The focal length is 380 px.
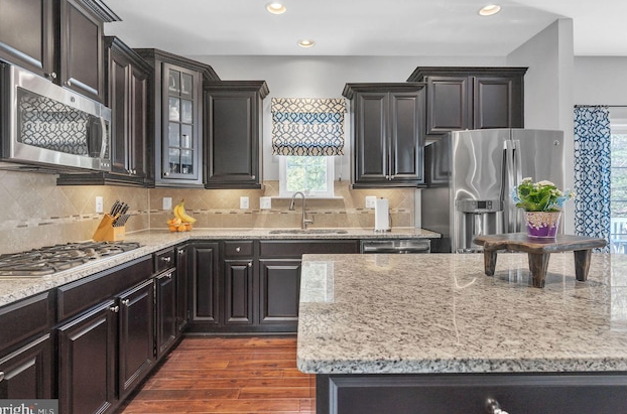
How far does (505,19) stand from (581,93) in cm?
152

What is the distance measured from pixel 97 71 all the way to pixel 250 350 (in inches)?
90.3

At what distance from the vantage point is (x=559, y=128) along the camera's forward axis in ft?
10.5

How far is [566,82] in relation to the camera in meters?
3.23

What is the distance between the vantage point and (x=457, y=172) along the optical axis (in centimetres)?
315

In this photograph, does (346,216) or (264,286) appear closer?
(264,286)

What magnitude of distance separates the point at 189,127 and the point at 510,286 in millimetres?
2982

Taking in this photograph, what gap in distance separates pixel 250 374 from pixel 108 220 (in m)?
1.49

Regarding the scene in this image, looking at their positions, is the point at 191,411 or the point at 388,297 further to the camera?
the point at 191,411

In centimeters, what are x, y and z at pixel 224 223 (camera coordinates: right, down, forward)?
(-94, 17, 398)

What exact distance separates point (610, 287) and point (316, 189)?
2.96 meters

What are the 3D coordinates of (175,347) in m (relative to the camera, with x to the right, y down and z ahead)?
(-1.14, 1.16, 3.13)

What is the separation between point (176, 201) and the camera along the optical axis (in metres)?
3.94

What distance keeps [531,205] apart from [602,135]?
3.37 meters

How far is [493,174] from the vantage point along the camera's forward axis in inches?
124

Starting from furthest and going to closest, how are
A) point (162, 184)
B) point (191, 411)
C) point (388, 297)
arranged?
1. point (162, 184)
2. point (191, 411)
3. point (388, 297)

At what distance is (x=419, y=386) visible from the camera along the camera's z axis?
738mm

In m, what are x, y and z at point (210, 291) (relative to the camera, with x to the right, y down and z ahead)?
(-0.91, 0.74, 3.32)

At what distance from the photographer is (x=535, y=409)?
0.75 m

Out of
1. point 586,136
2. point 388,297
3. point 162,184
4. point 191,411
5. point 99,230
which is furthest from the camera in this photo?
point 586,136

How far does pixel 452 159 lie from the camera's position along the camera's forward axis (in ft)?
10.4

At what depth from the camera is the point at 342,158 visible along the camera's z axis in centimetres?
404

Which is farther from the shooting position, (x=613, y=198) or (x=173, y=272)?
(x=613, y=198)
